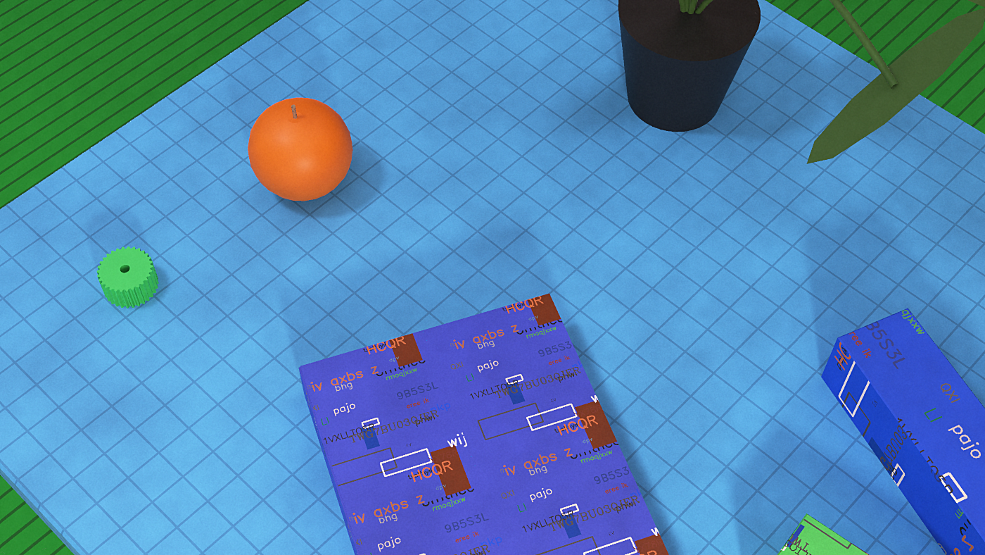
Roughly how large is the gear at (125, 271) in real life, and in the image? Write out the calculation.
Actual span ≈ 3.8 cm
Edges: (116, 248), (139, 305)
Apparent span = √((139 − 116)² + (305 − 248)²) = 61 px
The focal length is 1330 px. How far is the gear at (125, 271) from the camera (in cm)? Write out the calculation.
Distance = focal length × actual span / apparent span = 1330 × 3.8 / 61 = 82.9 cm
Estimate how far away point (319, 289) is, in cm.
81.9
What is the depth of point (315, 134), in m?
0.81
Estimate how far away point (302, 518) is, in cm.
73.2
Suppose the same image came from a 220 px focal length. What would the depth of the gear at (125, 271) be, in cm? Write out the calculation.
Distance = focal length × actual span / apparent span = 220 × 3.8 / 61 = 13.7 cm
